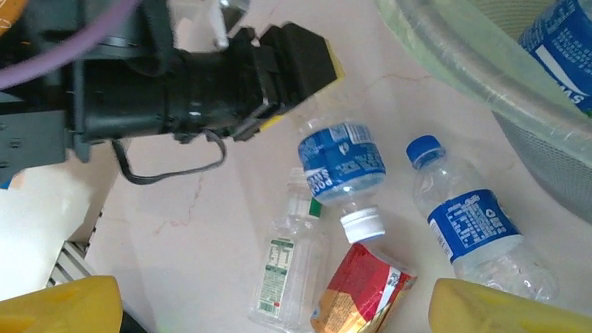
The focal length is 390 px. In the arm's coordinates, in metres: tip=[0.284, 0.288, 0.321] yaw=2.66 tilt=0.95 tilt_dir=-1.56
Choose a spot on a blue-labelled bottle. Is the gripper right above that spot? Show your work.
Blue-labelled bottle: pixel (486, 248)
Spot straight below the gripper: (472, 292)
Error right in the image ≈ 0.022 m
Error up in the image ≈ 0.031 m
Image right, in the arm's axes = (cos(yaw), sin(yaw)) = (cos(2.66), sin(2.66)) = (-0.886, 0.463)
Image up, in the arm's axes = (-sin(yaw), cos(yaw)) = (-0.463, -0.886)
Move = error right × image right + error up × image up = 0.022 × (-0.886, 0.463) + 0.031 × (-0.463, -0.886) = (-0.034, -0.017) m
Goal = tip + move = (0.284, 0.288) + (-0.034, -0.017) = (0.250, 0.271) m
Distance to move = √((-0.034)² + (-0.017)²) = 0.038 m
Lined up (within 0.02 m)? 0.038 ≥ 0.02, so no
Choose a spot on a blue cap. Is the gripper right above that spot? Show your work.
Blue cap: pixel (424, 150)
Spot straight below the gripper: (472, 292)
Error right in the image ≈ -0.017 m
Error up in the image ≈ 0.121 m
Image right, in the arm's axes = (cos(yaw), sin(yaw)) = (cos(2.66), sin(2.66)) = (-0.886, 0.463)
Image up, in the arm's axes = (-sin(yaw), cos(yaw)) = (-0.463, -0.886)
Move = error right × image right + error up × image up = -0.017 × (-0.886, 0.463) + 0.121 × (-0.463, -0.886) = (-0.041, -0.115) m
Goal = tip + move = (0.284, 0.288) + (-0.041, -0.115) = (0.243, 0.173) m
Distance to move = √((-0.041)² + (-0.115)²) = 0.122 m
Lined up (within 0.02 m)? 0.122 ≥ 0.02, so no
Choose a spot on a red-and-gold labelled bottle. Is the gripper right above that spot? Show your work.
Red-and-gold labelled bottle: pixel (368, 285)
Spot straight below the gripper: (472, 292)
Error right in the image ≈ -0.071 m
Error up in the image ≈ 0.006 m
Image right, in the arm's axes = (cos(yaw), sin(yaw)) = (cos(2.66), sin(2.66)) = (-0.886, 0.463)
Image up, in the arm's axes = (-sin(yaw), cos(yaw)) = (-0.463, -0.886)
Move = error right × image right + error up × image up = -0.071 × (-0.886, 0.463) + 0.006 × (-0.463, -0.886) = (0.060, -0.038) m
Goal = tip + move = (0.284, 0.288) + (0.060, -0.038) = (0.344, 0.250) m
Distance to move = √(0.060² + (-0.038)²) = 0.071 m
Lined up (within 0.02 m)? 0.071 ≥ 0.02, so no
